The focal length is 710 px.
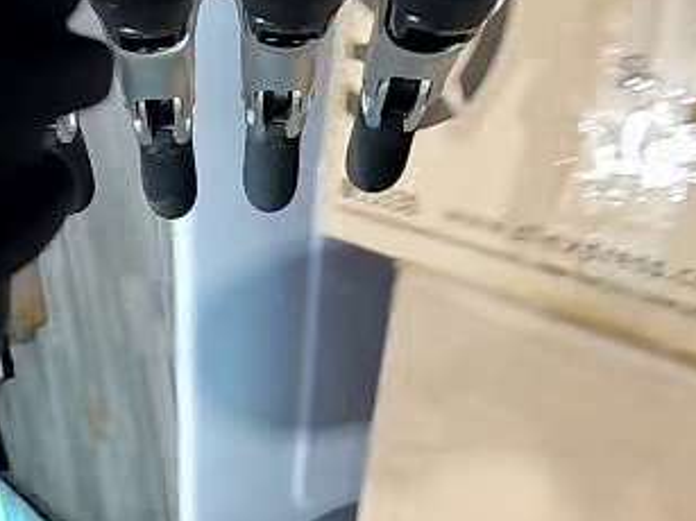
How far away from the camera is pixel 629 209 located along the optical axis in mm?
248

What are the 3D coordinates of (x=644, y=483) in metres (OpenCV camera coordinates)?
(0.101, 0.078, 0.263)

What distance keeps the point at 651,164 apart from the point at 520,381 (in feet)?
0.30

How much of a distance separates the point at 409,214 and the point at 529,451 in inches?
4.13

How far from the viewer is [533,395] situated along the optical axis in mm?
284

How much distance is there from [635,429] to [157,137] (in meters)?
0.19

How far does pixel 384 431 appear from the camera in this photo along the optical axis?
1.100 ft

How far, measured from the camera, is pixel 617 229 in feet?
0.83

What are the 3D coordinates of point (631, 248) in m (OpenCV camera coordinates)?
(0.090, -0.003, 0.251)

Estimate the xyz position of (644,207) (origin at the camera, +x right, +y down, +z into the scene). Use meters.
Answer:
(0.092, -0.016, 0.246)

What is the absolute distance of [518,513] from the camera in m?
0.30

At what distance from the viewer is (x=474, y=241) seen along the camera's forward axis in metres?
0.28

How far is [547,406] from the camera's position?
0.922 feet

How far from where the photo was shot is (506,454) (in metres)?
0.30

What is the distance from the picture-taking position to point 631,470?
265 mm

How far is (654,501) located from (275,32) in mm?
214
